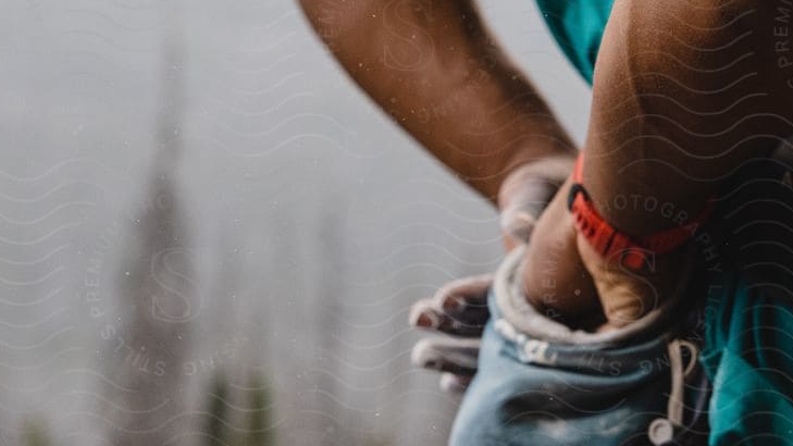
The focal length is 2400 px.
the depth at the red wristband at (617, 237)?
approx. 1.21 m

How far does the surface at (788, 180) lie from the point of view of this shot?
approx. 1.23 m

Does the surface at (507, 429) appear deeper in the image than the surface at (347, 250)?
no

